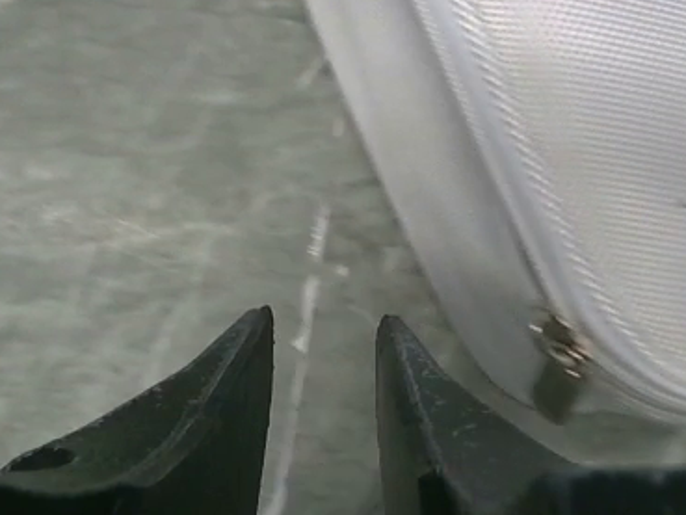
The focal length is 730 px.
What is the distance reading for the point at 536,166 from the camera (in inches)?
5.40

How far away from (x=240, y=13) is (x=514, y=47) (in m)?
0.117

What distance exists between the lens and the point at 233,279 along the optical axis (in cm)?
21.7

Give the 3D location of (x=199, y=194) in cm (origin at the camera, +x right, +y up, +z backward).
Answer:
(-4.3, 1.9, -21.9)

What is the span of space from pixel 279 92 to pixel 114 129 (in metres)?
0.051

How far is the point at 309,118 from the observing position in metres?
0.227

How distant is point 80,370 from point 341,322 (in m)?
0.076

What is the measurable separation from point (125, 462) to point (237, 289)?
141 mm

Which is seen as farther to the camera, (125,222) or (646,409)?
(125,222)

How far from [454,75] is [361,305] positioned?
0.096 m

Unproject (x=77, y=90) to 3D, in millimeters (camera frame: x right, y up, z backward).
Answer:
(-80, 51, -219)

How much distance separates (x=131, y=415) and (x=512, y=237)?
0.270 feet

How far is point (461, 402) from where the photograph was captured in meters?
0.098

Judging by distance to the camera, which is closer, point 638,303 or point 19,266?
point 638,303

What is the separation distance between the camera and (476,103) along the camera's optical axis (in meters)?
0.139

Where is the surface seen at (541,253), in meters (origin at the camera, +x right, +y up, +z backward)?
(0.038, 0.001, -0.137)

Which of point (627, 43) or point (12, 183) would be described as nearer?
point (627, 43)

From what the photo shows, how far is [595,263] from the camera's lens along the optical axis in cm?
13.6

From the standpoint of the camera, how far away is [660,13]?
0.142 meters

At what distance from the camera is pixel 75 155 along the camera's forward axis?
21.7 centimetres

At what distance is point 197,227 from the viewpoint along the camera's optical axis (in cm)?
21.8
